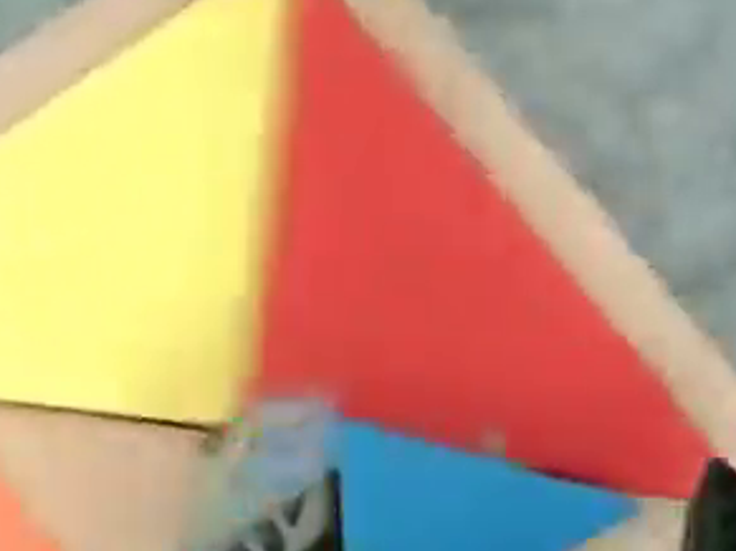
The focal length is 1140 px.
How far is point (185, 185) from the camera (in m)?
0.151
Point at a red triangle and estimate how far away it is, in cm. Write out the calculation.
Position in the image: (418, 307)
Endpoints: (302, 393), (517, 214)
Span in pixels = √((517 − 302)² + (393 − 214)²) = 280 px
Physical span ≈ 3.8 cm
Distance = focal length × physical span ÷ span in pixels = 1140 × 3.8 ÷ 280 = 15.5 cm
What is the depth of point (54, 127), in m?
0.151
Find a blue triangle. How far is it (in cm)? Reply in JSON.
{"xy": [446, 526], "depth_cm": 14.0}
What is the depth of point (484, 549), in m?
0.140
